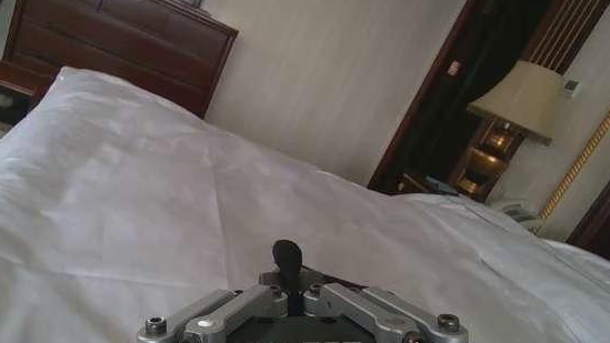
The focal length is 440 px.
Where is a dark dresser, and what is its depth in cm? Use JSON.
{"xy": [82, 14], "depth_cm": 239.6}
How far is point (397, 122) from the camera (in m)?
3.580
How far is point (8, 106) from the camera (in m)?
2.333
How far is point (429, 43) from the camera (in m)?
3.379
